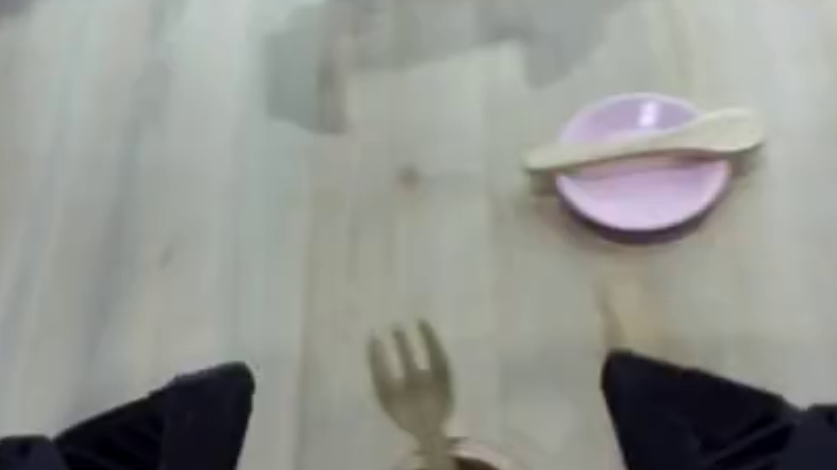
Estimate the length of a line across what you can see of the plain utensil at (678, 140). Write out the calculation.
Real size ~ 10.8 cm
Endpoints: (525, 166), (763, 126)
Size in pixels = sqrt((763 - 525)**2 + (166 - 126)**2) = 241 px
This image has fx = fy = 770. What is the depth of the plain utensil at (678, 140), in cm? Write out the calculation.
Depth = focal length * real size / size in pixels = 770 * 10.8 / 241 = 34.5 cm
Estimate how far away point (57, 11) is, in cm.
50.5
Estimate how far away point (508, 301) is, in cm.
35.1
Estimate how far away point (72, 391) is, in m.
0.370
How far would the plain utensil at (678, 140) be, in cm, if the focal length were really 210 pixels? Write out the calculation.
Depth = focal length * real size / size in pixels = 210 * 10.8 / 241 = 9.4 cm
